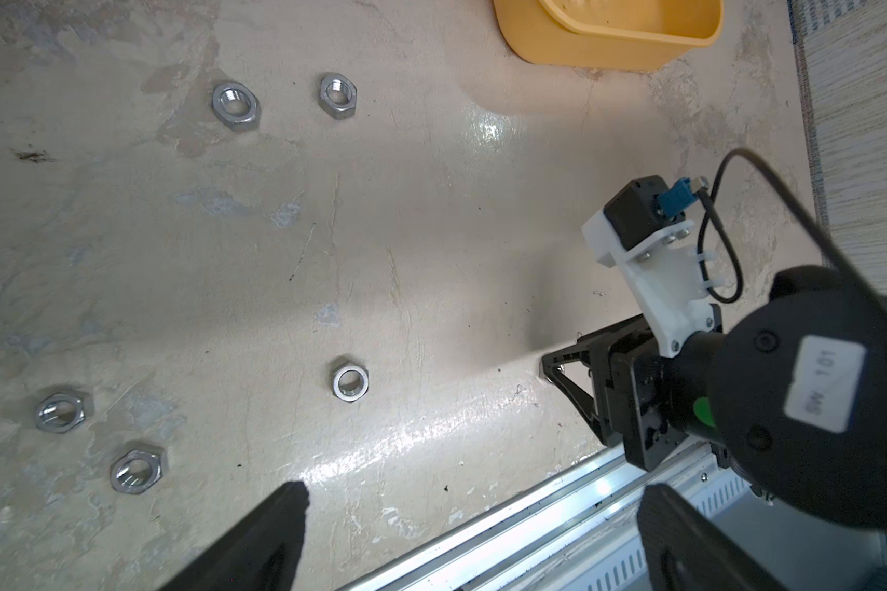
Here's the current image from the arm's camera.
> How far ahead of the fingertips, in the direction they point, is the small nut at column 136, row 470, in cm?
7.3 centimetres.
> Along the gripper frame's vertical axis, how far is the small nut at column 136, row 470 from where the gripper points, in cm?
8.0 centimetres down.
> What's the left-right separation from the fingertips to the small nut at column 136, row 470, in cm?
19.3 centimetres to the left.
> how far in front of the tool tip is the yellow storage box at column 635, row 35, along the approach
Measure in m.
0.287 metres.
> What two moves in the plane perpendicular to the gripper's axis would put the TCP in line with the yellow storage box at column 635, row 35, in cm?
12.8 centimetres to the right, 14.2 centimetres up.
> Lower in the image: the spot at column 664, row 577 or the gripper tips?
The spot at column 664, row 577.
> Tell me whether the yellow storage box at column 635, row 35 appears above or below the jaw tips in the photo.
Above.
